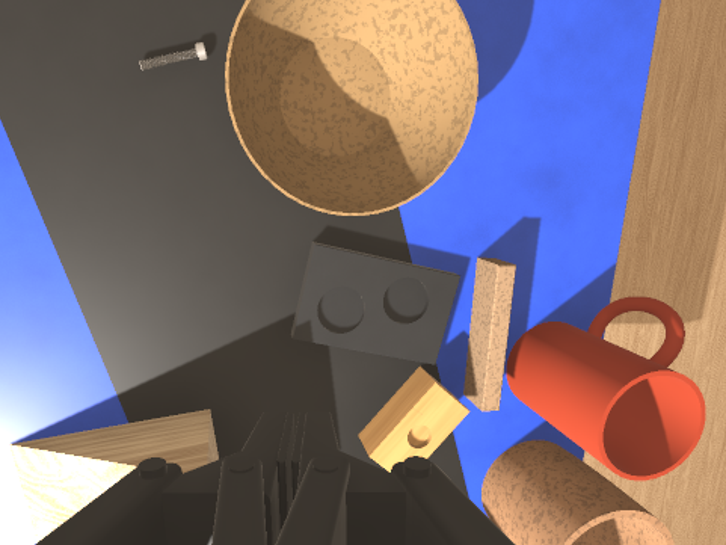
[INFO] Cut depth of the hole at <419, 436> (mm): 5
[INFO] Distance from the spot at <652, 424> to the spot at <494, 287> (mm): 132
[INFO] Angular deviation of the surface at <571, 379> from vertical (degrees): 0
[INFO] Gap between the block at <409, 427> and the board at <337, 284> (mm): 6
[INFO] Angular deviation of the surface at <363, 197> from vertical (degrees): 27
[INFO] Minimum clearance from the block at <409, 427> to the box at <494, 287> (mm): 9
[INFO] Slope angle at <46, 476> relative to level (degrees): 35
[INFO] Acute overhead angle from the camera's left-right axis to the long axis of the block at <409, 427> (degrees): 48
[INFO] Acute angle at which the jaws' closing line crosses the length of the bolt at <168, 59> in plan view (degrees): 13
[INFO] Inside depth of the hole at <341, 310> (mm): 4
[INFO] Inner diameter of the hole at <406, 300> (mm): 32
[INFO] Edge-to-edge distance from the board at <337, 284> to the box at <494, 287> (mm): 16
